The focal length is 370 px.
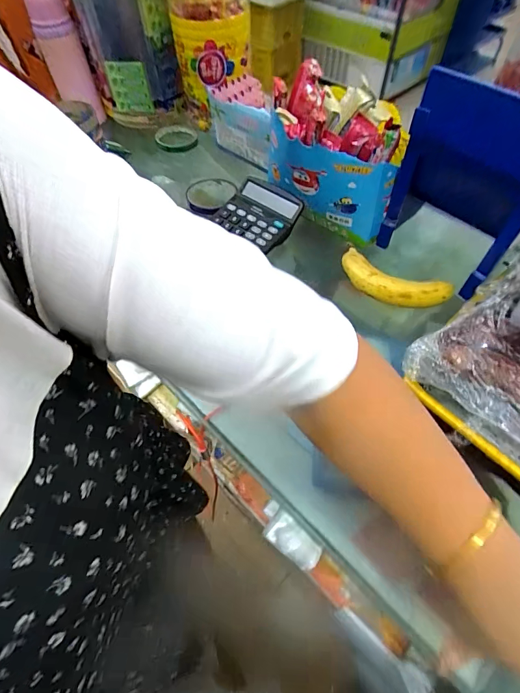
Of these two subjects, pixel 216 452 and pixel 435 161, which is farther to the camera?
pixel 216 452

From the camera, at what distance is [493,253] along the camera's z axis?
1.516 feet

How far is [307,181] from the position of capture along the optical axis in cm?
51.6

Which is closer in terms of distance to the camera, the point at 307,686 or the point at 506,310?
the point at 506,310

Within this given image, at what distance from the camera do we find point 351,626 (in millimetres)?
577

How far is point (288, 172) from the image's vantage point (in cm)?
55.6

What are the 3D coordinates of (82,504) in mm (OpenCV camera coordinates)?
(-95, 85, 198)

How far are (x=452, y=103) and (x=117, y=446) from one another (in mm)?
469

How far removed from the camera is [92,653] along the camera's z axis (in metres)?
0.24

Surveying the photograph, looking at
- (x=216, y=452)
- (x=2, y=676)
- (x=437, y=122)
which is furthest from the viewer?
(x=216, y=452)

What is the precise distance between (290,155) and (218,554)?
3.846 ft

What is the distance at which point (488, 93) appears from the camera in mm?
367

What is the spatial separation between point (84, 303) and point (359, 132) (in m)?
0.41

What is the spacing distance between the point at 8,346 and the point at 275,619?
124.5 centimetres

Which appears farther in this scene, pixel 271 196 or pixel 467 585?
pixel 271 196

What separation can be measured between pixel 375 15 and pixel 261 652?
3.11 meters

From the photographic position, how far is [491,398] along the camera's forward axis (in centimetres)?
34.9

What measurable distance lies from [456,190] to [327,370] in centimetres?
38.5

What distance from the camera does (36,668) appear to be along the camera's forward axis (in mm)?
187

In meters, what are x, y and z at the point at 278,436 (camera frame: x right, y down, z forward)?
(0.029, 0.142, 0.583)

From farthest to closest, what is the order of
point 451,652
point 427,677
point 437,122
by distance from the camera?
point 427,677
point 437,122
point 451,652

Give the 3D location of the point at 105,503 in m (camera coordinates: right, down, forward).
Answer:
(-0.089, 0.090, 0.213)

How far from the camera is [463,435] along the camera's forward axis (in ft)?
1.16
